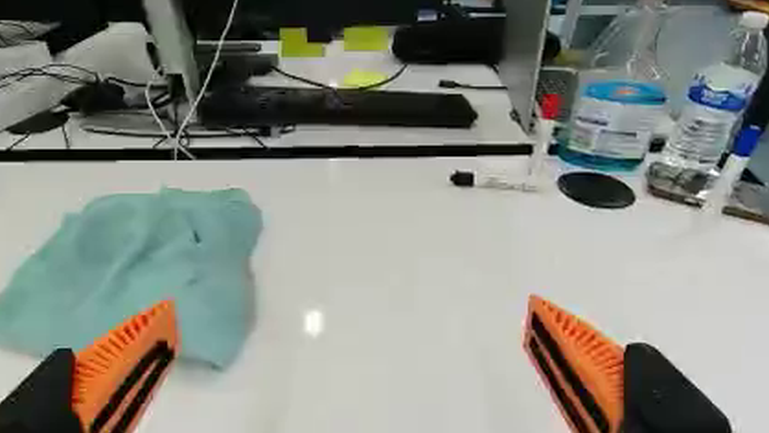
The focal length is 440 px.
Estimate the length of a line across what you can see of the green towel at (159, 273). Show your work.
True size ≈ 23.4 cm
Endpoints: (20, 264), (252, 280)
Size in the image = sqrt((252 - 20)^2 + (280 - 264)^2) = 233 px
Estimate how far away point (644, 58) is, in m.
0.51
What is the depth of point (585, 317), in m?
0.39
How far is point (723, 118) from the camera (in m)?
0.51
